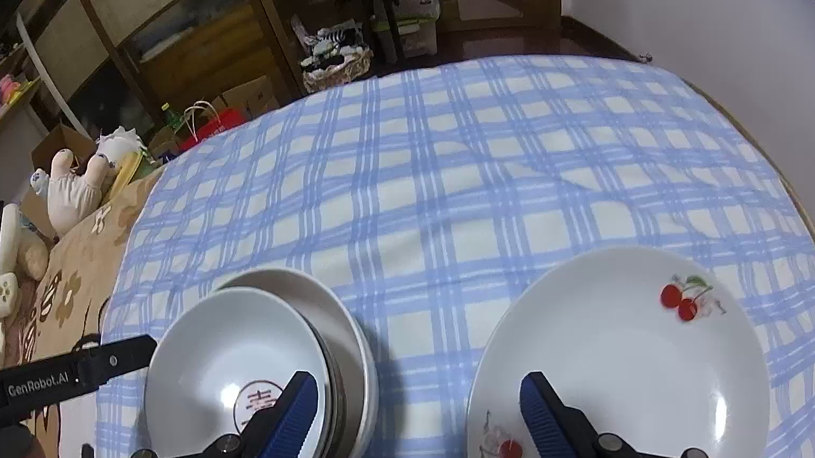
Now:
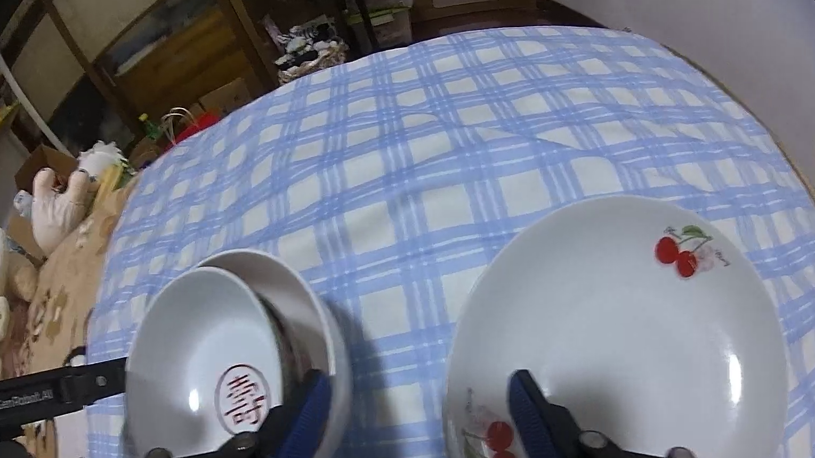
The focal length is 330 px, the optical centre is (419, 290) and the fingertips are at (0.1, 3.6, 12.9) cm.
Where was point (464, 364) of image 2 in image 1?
[485, 389]
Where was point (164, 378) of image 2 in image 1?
[194, 381]
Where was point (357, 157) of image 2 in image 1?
[390, 181]
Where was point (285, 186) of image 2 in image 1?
[317, 201]
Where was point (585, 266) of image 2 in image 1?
[597, 306]
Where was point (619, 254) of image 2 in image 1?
[628, 298]
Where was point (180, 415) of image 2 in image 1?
[200, 417]
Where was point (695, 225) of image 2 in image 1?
[699, 275]
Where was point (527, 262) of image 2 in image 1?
[546, 301]
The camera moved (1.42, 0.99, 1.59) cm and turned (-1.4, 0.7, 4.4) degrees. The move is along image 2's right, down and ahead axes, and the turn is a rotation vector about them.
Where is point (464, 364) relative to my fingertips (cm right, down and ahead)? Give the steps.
Same point in image 1: (485, 389)
Lens distortion: too large to triangulate
Depth ≈ 13.3 cm
Right of the camera = (x - centre x) × depth / focal length = (464 - 419) × 13.3 / 330 = 1.8 cm
Down from the camera = (y - centre y) × depth / focal length = (364 - 290) × 13.3 / 330 = 3.0 cm
From the fingertips = (right, down, depth) - fingertips = (1.8, 3.0, 13.3) - (0.1, 3.6, 12.9) = (1.7, -0.6, 0.4) cm
If I closed now, would that point be between the fingertips? maybe
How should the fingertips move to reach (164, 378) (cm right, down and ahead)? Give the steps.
Same point in image 1: (194, 381)
Lens distortion: too large to triangulate
Depth ≈ 14.2 cm
Right of the camera ≈ -14.6 cm
Down from the camera ≈ 5.1 cm
From the fingertips = (right, down, depth) - fingertips = (-14.6, 5.1, 14.2) - (0.1, 3.6, 12.9) = (-14.7, 1.5, 1.3) cm
If I closed now, would that point be between the fingertips? no
